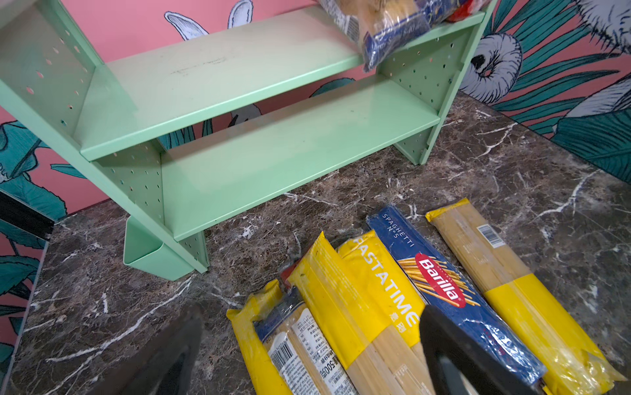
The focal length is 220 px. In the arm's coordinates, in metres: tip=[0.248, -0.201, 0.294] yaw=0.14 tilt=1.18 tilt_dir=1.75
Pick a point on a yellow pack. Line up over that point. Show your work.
Yellow pack: pixel (378, 275)
Where the gripper would land: (321, 366)
Gap right in the image: about 0.083 m
Gap up in the image: about 0.095 m
Image right, in the arm's axes = (cos(yaw), sin(yaw)) = (cos(0.14), sin(0.14)) = (0.990, 0.140)
Image up, in the arm's axes = (-sin(yaw), cos(yaw)) = (-0.140, 0.990)
Move = gap right * image right + gap up * image up = 0.083 * (0.990, 0.140) + 0.095 * (-0.140, 0.990) = (0.069, 0.106) m
Target = tip + move = (0.248, -0.201) + (0.069, 0.106) = (0.317, -0.095) m
Distance to move = sqrt(0.069^2 + 0.106^2) = 0.126 m
Lined up already (within 0.02 m)? 0.126 >= 0.02, so no
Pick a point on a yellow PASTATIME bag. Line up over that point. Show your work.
Yellow PASTATIME bag: pixel (259, 301)
Where the gripper would land: (321, 366)
Gap right in the image: about -0.095 m
Gap up in the image: about 0.080 m
Image right, in the arm's axes = (cos(yaw), sin(yaw)) = (cos(0.14), sin(0.14)) = (0.990, 0.140)
Image up, in the arm's axes = (-sin(yaw), cos(yaw)) = (-0.140, 0.990)
Move = gap right * image right + gap up * image up = -0.095 * (0.990, 0.140) + 0.080 * (-0.140, 0.990) = (-0.105, 0.066) m
Target = tip + move = (0.248, -0.201) + (-0.105, 0.066) = (0.143, -0.135) m
Distance to move = sqrt((-0.105)^2 + 0.066^2) = 0.124 m
Lined up already (within 0.02 m)? 0.124 >= 0.02, so no
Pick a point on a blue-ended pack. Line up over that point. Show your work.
Blue-ended pack: pixel (445, 290)
Where the gripper would land: (321, 366)
Gap right in the image: about 0.179 m
Gap up in the image: about 0.080 m
Image right, in the arm's axes = (cos(yaw), sin(yaw)) = (cos(0.14), sin(0.14)) = (0.990, 0.140)
Image up, in the arm's axes = (-sin(yaw), cos(yaw)) = (-0.140, 0.990)
Move = gap right * image right + gap up * image up = 0.179 * (0.990, 0.140) + 0.080 * (-0.140, 0.990) = (0.166, 0.104) m
Target = tip + move = (0.248, -0.201) + (0.166, 0.104) = (0.414, -0.097) m
Distance to move = sqrt(0.166^2 + 0.104^2) = 0.196 m
Lined up already (within 0.02 m)? 0.196 >= 0.02, so no
